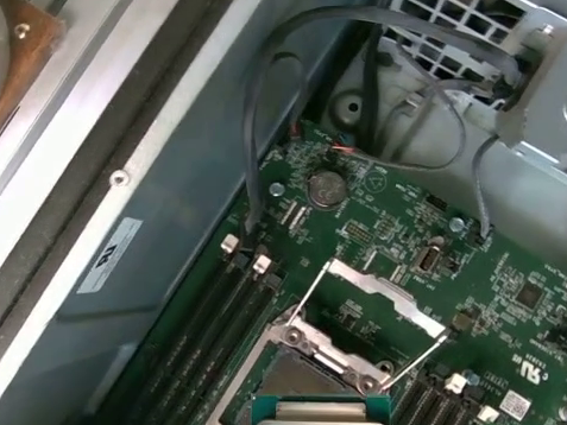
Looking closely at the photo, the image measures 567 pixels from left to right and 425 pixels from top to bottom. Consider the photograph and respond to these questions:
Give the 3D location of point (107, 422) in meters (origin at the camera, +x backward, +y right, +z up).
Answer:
(-0.252, -0.098, -0.117)

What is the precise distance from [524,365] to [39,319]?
0.782 feet

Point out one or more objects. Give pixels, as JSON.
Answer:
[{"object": "cpu cover", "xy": [385, 296]}]

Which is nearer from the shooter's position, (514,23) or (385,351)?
(514,23)

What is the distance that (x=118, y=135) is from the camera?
0.12m

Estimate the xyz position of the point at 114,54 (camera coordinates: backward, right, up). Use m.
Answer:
(-0.308, -0.110, 0.103)

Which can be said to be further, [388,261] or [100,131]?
[388,261]

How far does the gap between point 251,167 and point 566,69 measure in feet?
0.42

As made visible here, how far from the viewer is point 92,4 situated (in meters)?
0.31

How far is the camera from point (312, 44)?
24.1 cm

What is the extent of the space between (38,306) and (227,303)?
5.84 inches

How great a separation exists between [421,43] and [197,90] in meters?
0.18

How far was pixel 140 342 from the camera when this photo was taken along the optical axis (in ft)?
0.84

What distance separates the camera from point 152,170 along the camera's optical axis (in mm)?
123

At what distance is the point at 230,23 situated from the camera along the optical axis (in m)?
0.12

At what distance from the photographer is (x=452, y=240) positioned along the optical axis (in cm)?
26.2

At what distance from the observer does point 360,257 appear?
0.26 metres

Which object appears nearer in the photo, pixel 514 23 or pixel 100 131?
pixel 100 131
